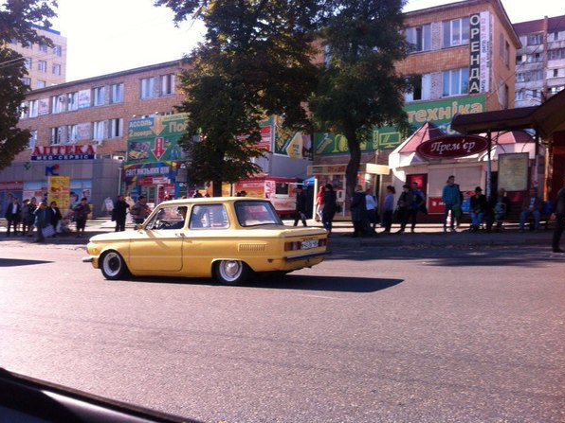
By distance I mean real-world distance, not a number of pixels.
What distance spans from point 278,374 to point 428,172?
21.9 metres

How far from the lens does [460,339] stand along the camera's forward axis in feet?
16.4

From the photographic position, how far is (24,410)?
3.72 meters

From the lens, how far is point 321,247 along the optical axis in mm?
9108

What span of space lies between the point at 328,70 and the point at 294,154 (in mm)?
17428

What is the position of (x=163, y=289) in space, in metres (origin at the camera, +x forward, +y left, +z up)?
(8.72, 1.84, -1.20)

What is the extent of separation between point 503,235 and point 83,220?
16638mm

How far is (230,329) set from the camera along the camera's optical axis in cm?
575

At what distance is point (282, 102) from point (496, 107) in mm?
14493

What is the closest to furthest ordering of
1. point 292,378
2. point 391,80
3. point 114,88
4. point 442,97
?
point 292,378 → point 391,80 → point 442,97 → point 114,88

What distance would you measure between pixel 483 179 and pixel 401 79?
8110mm

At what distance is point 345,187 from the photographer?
27542 mm

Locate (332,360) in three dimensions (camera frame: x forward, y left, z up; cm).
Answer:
(455, -40, -120)

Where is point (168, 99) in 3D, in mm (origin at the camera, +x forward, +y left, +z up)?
(42358, 8590, 8411)

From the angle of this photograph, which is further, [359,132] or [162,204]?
[359,132]

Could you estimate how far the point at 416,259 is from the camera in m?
12.0

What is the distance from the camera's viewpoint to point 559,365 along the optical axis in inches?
164

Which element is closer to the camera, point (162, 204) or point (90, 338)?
point (90, 338)

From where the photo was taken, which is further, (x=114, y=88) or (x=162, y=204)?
(x=114, y=88)

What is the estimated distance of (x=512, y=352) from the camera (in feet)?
14.9

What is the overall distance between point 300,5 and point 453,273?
13.6 m

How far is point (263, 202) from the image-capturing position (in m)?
9.46

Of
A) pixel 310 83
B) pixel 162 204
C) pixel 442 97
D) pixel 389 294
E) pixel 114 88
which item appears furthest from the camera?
pixel 114 88
